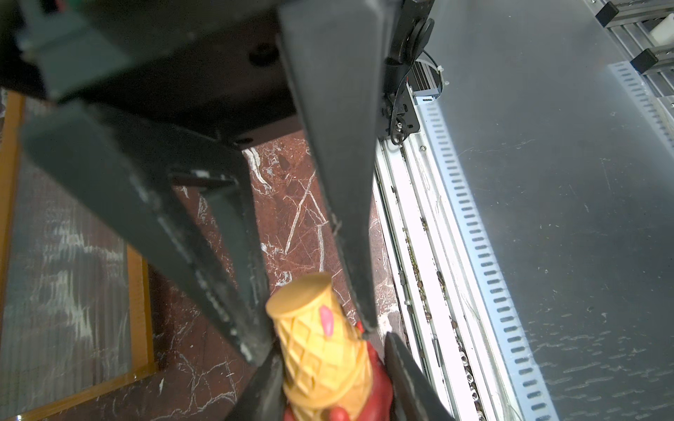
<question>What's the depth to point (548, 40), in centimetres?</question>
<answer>46 cm.</answer>
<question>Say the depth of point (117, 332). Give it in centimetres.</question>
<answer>29 cm or so.</answer>
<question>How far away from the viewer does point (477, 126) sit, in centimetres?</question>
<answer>I'd estimate 40 cm.</answer>
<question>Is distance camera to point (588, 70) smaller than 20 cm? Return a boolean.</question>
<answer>False</answer>
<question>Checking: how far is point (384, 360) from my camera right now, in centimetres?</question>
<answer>8 cm.</answer>
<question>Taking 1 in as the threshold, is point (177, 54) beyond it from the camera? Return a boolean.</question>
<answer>True</answer>
